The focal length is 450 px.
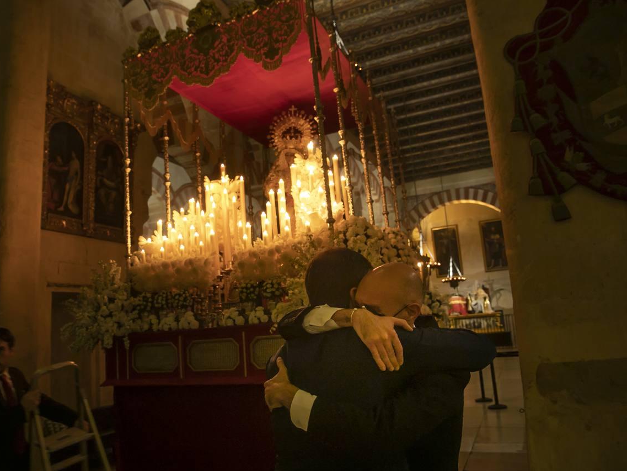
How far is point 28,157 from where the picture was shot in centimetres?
514

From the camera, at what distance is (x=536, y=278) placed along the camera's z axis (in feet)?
8.57

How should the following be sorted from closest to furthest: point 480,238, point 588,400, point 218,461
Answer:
point 588,400 < point 218,461 < point 480,238

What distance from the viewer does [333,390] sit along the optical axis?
44.3 inches

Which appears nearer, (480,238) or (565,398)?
(565,398)

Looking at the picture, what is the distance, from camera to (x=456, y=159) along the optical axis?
46.5ft

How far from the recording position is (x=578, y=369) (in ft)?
8.13

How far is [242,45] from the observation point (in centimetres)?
434

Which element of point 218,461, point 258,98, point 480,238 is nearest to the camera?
point 218,461

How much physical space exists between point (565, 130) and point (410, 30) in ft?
17.8

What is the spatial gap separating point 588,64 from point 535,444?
2163 mm

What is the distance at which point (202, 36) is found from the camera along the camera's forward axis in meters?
4.55

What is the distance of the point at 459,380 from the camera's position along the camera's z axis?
3.65 feet

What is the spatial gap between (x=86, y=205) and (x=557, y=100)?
619 centimetres

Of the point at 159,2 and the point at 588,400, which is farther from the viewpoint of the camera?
the point at 159,2

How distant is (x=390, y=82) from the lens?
29.4 ft

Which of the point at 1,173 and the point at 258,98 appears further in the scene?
the point at 258,98

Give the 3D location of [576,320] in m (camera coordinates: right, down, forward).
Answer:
(1.44, 0.47, 2.51)

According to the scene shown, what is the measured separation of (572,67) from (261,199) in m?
6.78

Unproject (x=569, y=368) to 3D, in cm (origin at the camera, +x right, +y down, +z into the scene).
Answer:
(140, 73, 250)

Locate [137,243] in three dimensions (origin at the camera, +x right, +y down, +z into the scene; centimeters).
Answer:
(-292, 14, 742)

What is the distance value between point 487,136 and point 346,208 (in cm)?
953

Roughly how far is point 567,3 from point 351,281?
8.14ft
